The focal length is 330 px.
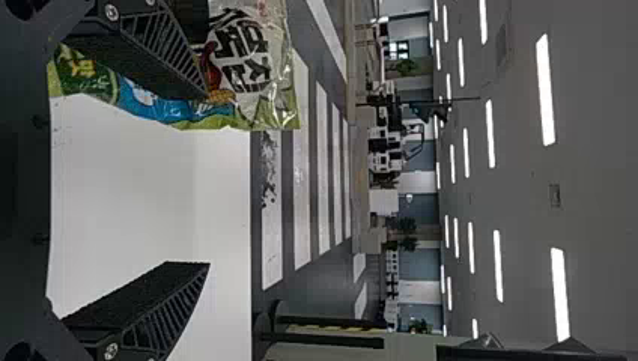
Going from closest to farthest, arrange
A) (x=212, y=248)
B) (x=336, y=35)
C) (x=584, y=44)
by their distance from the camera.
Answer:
1. (x=212, y=248)
2. (x=584, y=44)
3. (x=336, y=35)

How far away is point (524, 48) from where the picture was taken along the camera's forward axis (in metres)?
4.328

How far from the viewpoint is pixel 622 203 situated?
98.74 inches

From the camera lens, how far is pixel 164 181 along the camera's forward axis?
42.9 centimetres

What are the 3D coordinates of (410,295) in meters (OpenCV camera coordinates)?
(3.602, 4.895, 13.674)

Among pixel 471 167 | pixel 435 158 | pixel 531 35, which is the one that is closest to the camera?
pixel 531 35

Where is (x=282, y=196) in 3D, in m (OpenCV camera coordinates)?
(-0.370, 0.152, 2.890)

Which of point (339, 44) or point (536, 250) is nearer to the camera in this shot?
point (536, 250)

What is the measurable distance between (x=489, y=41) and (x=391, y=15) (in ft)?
27.601

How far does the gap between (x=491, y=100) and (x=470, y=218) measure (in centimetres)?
330.3

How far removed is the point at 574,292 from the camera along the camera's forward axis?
10.588ft

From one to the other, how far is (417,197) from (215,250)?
1374.6 centimetres

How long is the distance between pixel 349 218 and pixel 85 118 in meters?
6.182

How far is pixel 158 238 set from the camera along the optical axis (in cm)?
41.2

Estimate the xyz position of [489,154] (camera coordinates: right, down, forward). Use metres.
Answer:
(3.080, -0.464, 6.054)

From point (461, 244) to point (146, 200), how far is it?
32.963ft

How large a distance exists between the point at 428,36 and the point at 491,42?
766.1 centimetres

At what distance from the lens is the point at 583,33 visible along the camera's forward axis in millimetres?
2970

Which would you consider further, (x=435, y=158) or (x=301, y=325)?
(x=435, y=158)

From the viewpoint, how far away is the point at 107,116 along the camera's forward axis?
1.139ft

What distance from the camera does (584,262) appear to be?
303.0cm

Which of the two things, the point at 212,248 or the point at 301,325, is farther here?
the point at 301,325

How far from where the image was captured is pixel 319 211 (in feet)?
13.682
